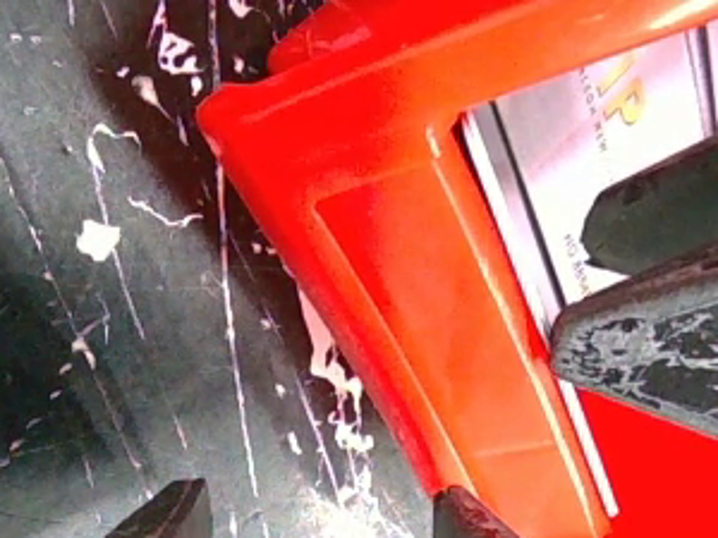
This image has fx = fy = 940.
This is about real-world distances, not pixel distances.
[request] Say how far the point at (240, 89) is from the point at (635, 300). No need to be exact. Don't use digits.
[reply] Six centimetres.
[request] The point at (580, 362) is how far from the point at (235, 197)? No need to be exact. Don't use digits.
[reply] Six centimetres.
[request] Which one is closer to the lens, the point at (580, 362) or the point at (216, 390), in this image?
[reply] The point at (580, 362).
[request] Please report the distance between the lens and the point at (633, 419). No need to be exact. Don't use digits.
[reply] Eighteen centimetres.
[request] Which lies at a shorter distance from the camera: the point at (240, 89) or the point at (235, 197)?
[reply] The point at (240, 89).
[request] Could you check if the point at (87, 359) is closer to the camera than 6 centimetres? Reply YES or NO.
[reply] NO.
[request] Distance of the point at (216, 390) relative to the point at (633, 419)? No need to be exact. Don't use digits.
[reply] Eight centimetres.
